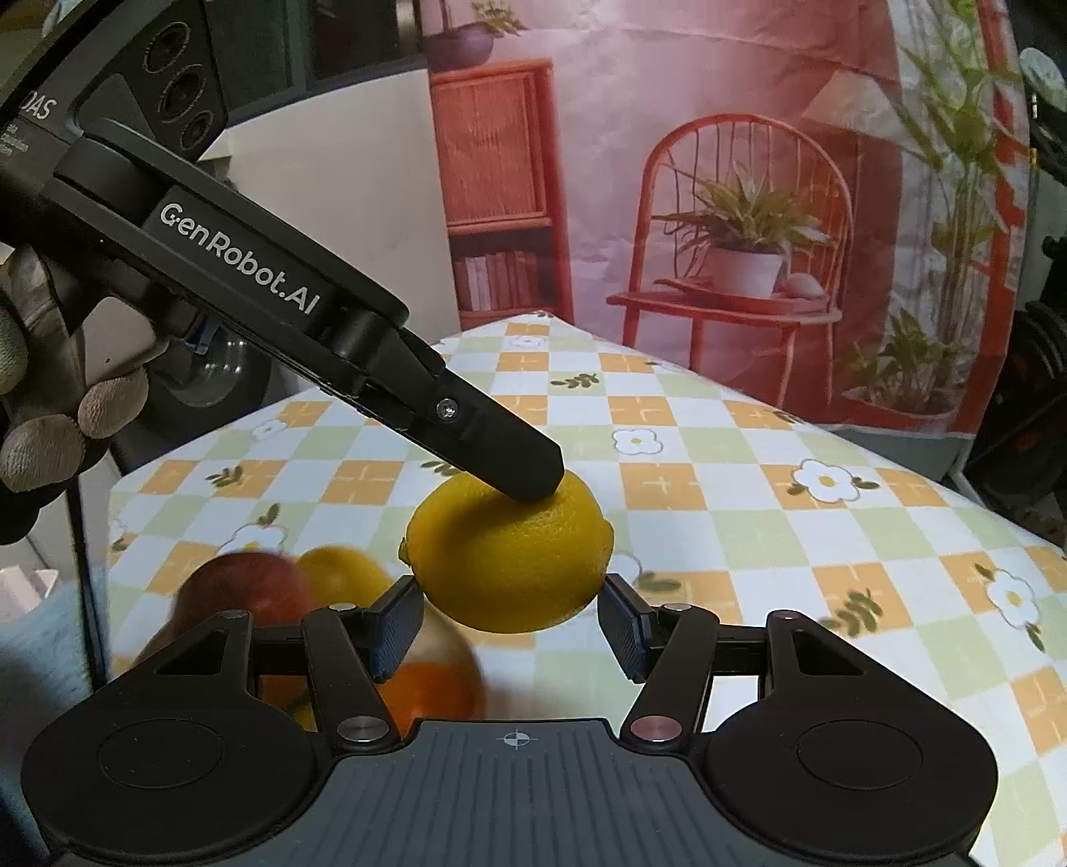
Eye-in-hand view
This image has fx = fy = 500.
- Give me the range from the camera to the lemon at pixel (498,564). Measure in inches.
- About 4.6in.
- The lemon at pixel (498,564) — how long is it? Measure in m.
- About 0.057m.
